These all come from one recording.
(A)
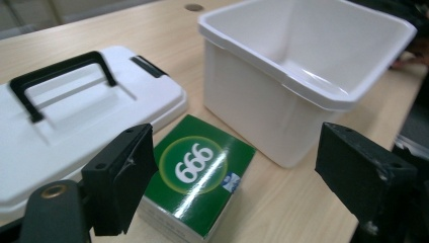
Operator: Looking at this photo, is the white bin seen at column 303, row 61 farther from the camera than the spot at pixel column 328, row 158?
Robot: yes
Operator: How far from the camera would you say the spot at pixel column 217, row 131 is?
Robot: 19.9 centimeters
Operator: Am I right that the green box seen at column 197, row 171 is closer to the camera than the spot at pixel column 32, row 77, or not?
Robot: yes
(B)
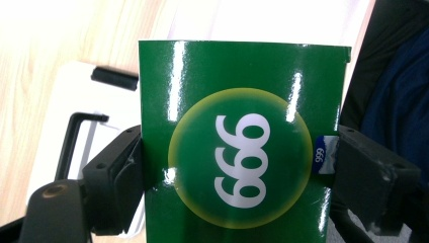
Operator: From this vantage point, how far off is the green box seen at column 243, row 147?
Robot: 8.2 centimeters
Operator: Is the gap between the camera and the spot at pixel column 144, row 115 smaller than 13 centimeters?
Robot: yes
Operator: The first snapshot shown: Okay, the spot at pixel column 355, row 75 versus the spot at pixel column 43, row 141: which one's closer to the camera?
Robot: the spot at pixel column 43, row 141
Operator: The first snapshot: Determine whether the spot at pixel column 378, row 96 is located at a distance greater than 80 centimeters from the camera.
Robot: no
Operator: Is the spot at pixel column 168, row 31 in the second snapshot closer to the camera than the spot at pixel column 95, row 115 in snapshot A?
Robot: no
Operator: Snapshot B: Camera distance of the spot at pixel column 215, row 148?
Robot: 8.2 centimeters
